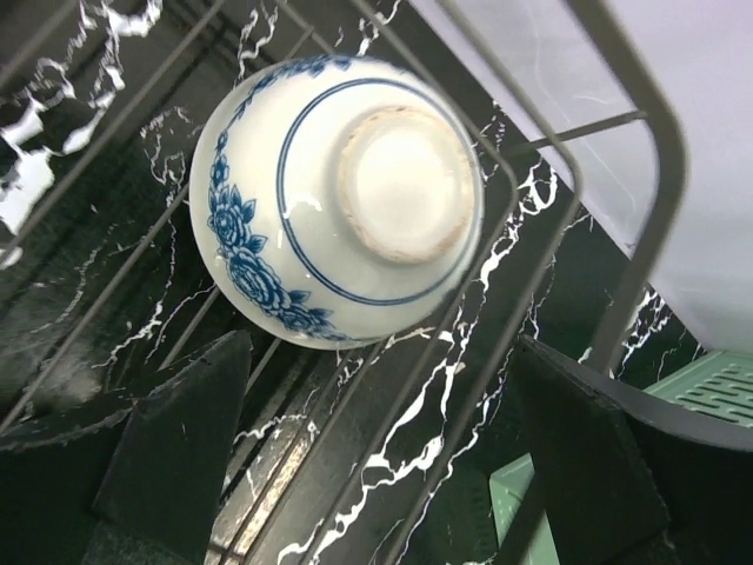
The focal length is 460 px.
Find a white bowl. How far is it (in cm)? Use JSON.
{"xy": [335, 199], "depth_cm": 13.7}
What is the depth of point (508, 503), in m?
0.261
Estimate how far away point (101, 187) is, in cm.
17.4
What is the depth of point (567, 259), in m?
0.295
